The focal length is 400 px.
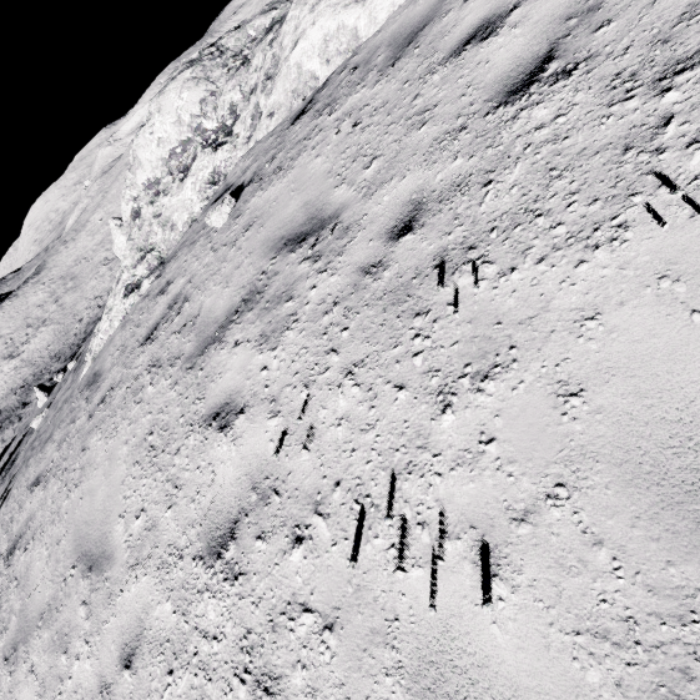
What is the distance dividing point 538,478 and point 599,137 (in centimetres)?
194

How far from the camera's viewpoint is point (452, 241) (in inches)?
106

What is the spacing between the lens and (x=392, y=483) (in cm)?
232

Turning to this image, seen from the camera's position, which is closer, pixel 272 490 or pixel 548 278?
pixel 548 278

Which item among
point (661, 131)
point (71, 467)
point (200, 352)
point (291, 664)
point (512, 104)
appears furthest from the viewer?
point (71, 467)

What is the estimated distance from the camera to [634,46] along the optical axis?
233 centimetres

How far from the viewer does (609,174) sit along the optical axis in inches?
83.6

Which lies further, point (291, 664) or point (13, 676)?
point (13, 676)

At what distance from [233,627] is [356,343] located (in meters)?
2.09

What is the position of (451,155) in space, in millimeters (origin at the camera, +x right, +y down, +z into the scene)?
(788, -1526, 3056)

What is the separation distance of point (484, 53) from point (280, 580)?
437 centimetres

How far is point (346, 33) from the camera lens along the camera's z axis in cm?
561

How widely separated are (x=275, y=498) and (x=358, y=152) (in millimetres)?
3354

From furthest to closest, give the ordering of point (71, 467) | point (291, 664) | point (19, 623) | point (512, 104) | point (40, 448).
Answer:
point (40, 448) > point (71, 467) > point (19, 623) > point (512, 104) > point (291, 664)

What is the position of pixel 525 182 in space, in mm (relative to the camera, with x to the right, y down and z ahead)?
(1108, -1058, 2471)

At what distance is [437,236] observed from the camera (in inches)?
110

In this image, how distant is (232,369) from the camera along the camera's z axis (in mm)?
3950

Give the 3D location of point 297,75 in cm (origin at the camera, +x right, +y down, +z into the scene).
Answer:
(-86, -448, 632)

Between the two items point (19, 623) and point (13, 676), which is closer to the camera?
point (13, 676)

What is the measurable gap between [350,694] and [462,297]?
2.21 m

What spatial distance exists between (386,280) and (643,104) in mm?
1792

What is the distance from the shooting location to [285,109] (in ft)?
21.8

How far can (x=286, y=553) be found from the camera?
2.68 m
